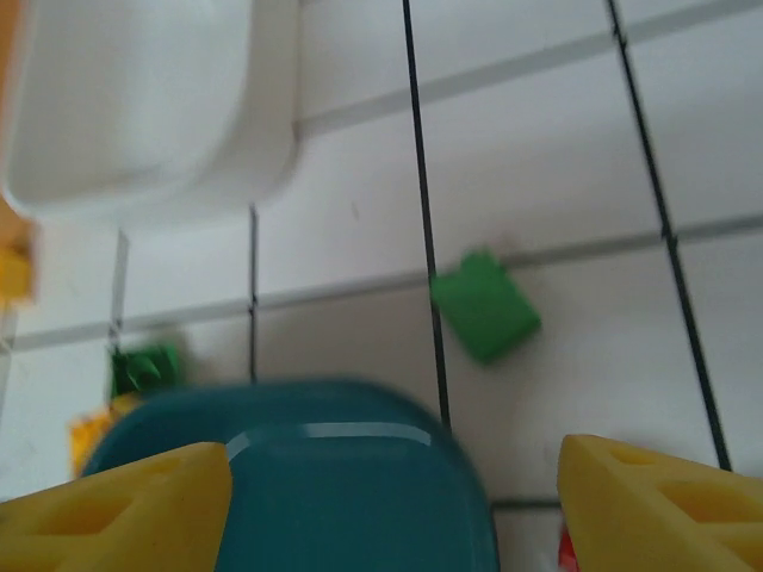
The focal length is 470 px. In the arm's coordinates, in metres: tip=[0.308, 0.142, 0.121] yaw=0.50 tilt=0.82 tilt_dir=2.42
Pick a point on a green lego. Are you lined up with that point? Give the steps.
Green lego: pixel (483, 304)
Going straight down, the gripper lands at: (485, 447)
Error right in the picture ≈ 0.006 m
Error up in the picture ≈ 0.057 m
Picture right, in the arm's axes = (cos(yaw), sin(yaw)) = (cos(0.50), sin(0.50)) = (0.878, 0.479)
Picture up, in the arm's axes = (-sin(yaw), cos(yaw)) = (-0.479, 0.878)
Move = error right · picture right + error up · picture up = 0.006 · (0.878, 0.479) + 0.057 · (-0.479, 0.878) = (-0.022, 0.053) m
New position = tip + move = (0.308, 0.142) + (-0.022, 0.053) = (0.286, 0.195) m
Length of the move = √((-0.022)² + 0.053²) = 0.057 m
Lined up (within 0.02 m)? 0.057 ≥ 0.02, so no
